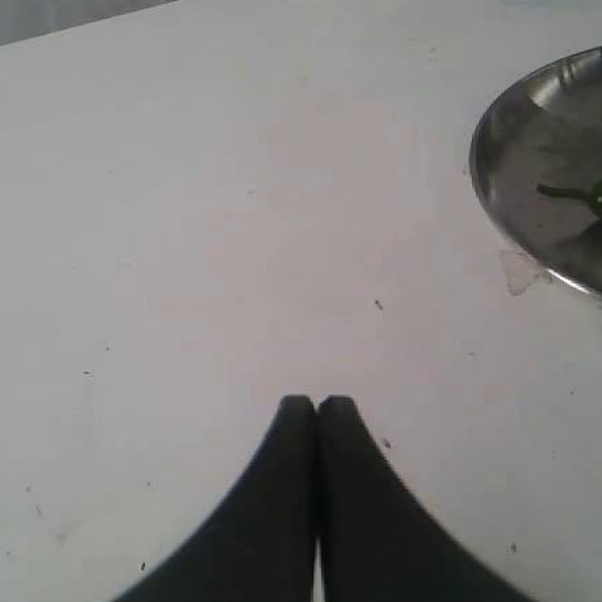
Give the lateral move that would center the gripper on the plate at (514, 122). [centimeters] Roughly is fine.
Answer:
12 centimetres to the right.
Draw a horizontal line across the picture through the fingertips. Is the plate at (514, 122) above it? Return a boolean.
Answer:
True.
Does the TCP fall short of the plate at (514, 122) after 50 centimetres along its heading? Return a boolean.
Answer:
False
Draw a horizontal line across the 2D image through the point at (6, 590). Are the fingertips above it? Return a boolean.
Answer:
True.
